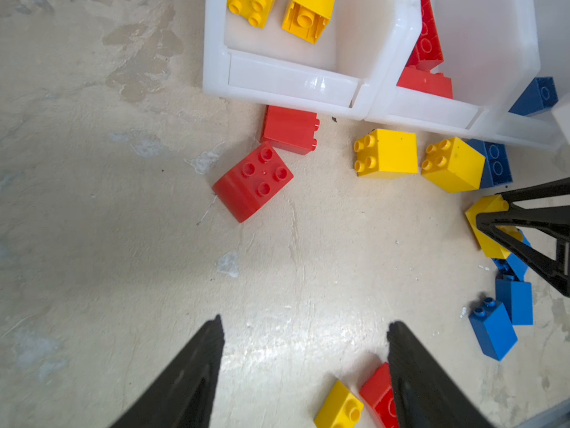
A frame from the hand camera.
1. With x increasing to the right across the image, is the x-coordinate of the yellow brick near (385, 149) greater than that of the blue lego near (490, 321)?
no
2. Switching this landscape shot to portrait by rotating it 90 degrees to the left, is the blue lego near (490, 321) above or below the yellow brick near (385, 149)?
above
